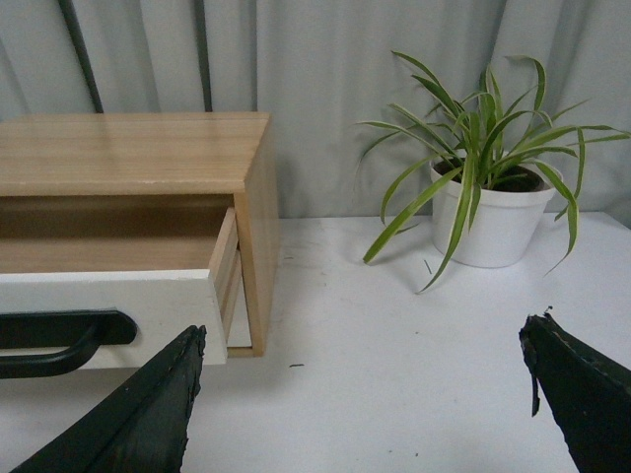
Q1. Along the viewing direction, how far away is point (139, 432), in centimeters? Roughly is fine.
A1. 7 cm

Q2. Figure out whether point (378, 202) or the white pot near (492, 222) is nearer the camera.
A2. the white pot near (492, 222)

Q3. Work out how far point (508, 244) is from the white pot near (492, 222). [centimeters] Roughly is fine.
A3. 5 cm

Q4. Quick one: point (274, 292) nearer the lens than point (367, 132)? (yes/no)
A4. yes

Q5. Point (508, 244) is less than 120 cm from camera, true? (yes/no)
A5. yes

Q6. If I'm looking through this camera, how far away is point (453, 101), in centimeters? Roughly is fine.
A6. 59 cm

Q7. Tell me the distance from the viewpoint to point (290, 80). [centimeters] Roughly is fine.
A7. 57 cm

